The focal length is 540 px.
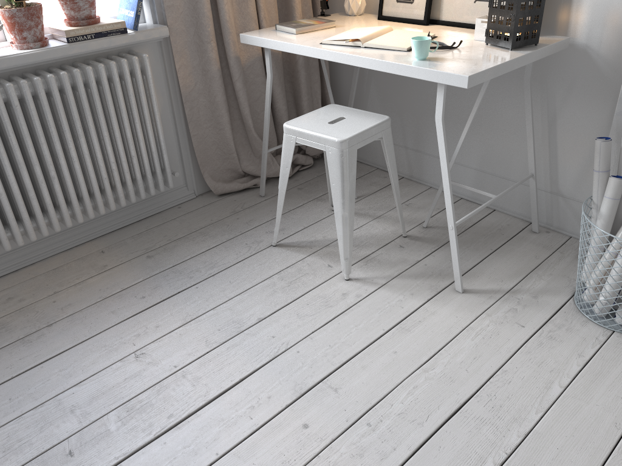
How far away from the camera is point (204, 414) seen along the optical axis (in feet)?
4.97

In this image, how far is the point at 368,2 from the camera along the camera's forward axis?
8.30 ft

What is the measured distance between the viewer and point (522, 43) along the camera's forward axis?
1.78 meters

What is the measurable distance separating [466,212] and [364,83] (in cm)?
85

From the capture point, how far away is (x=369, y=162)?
2.93 metres

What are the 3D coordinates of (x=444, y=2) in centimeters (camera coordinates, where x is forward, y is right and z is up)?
(216, 53, 92)

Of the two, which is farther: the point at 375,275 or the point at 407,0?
the point at 407,0

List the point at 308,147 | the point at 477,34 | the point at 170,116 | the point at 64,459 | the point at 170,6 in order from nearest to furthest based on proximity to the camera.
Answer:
the point at 64,459
the point at 477,34
the point at 170,6
the point at 170,116
the point at 308,147

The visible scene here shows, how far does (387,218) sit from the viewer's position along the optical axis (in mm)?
2420

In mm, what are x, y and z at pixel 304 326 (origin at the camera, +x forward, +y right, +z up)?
(1814, -21, -322)

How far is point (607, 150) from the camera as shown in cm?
169

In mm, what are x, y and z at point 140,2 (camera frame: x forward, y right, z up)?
(2107, -669, 894)

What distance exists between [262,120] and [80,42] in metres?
0.90

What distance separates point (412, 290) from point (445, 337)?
0.26 meters

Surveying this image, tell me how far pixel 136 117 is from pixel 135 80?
0.49 feet

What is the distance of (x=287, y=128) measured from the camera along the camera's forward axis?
198 centimetres

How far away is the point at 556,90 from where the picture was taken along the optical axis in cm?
205

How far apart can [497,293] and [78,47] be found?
1783mm

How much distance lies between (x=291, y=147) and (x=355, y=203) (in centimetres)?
65

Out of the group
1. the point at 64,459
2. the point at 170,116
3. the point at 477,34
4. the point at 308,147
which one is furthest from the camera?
the point at 308,147

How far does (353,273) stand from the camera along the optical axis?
207 centimetres

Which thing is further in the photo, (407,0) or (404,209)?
(404,209)

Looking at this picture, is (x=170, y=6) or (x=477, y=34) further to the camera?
(x=170, y=6)
